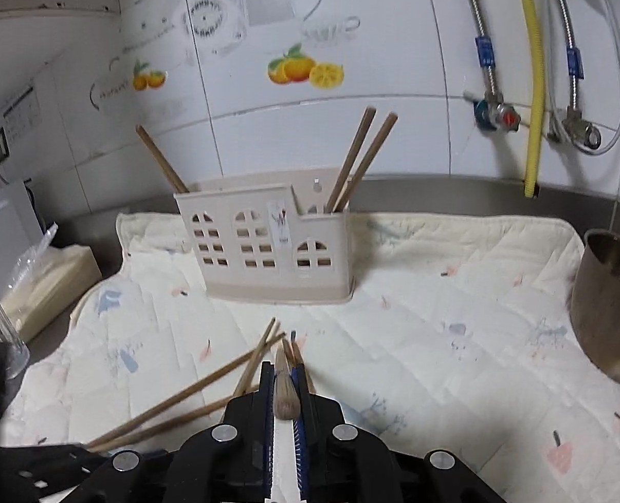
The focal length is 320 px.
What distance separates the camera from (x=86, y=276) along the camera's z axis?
0.49 meters

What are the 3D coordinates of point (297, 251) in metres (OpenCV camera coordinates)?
(-0.013, 0.000, 0.335)

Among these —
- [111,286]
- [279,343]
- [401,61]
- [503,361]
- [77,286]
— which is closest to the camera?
[503,361]

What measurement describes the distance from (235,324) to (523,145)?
45.2 centimetres

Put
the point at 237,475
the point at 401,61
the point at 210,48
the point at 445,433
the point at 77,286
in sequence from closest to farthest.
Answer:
the point at 237,475 → the point at 445,433 → the point at 401,61 → the point at 210,48 → the point at 77,286

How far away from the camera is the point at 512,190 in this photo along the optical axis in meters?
0.37

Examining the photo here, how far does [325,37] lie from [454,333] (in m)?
0.38

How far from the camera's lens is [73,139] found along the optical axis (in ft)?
1.53

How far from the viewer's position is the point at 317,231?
0.32 m

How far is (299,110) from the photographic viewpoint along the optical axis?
15.77 inches

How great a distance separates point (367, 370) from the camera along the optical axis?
262 millimetres

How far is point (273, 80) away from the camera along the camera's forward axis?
385 mm

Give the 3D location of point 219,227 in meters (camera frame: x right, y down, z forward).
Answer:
(-0.100, -0.028, 0.341)

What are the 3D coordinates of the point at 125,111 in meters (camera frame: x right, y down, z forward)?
(-0.299, -0.250, 0.431)

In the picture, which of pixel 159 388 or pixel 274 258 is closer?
pixel 159 388

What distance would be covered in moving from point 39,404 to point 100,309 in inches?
7.10

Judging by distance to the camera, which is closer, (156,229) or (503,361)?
(503,361)

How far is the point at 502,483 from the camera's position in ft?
0.47

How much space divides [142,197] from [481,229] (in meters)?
0.55

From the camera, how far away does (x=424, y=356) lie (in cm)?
26.8

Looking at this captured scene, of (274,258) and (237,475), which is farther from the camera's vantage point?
(274,258)

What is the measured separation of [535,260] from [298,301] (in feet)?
1.09

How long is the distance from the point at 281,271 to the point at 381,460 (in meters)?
0.30
